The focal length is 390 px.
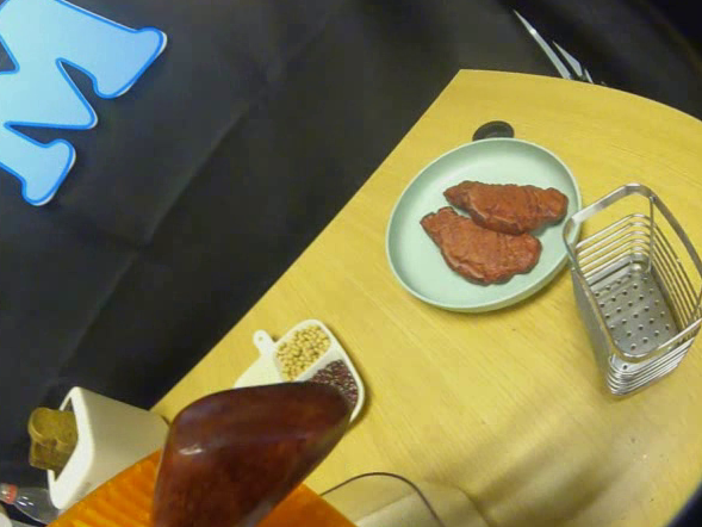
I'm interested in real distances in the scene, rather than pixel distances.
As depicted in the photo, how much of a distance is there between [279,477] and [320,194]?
0.569 metres

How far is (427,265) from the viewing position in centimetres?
38.4

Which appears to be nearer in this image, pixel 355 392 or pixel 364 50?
pixel 355 392

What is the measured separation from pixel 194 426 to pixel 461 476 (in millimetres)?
270

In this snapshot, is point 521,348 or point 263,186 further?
point 263,186

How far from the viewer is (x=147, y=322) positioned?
0.529 m

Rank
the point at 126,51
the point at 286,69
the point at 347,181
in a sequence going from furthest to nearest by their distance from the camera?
the point at 347,181 > the point at 286,69 > the point at 126,51

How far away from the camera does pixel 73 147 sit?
0.404 metres

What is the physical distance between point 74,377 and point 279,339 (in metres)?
0.386

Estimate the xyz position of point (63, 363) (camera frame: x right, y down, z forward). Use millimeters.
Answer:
(-454, 187, 473)

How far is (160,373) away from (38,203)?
382 millimetres

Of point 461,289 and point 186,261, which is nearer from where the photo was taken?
point 461,289

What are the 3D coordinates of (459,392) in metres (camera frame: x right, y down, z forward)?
(0.099, 0.114, 0.297)

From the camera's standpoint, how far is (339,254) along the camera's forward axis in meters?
0.500

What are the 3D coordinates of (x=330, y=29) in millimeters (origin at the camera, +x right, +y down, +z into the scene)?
(14, -422, 518)

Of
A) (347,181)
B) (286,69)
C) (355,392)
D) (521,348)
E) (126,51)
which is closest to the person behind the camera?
(521,348)

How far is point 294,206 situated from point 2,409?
675 mm

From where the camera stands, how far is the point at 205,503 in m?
0.054

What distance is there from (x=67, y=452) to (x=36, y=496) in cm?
8.8

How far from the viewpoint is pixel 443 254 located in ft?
1.210

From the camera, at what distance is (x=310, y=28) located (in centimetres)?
50.5

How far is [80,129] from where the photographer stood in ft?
1.317

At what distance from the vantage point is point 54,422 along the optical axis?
297mm
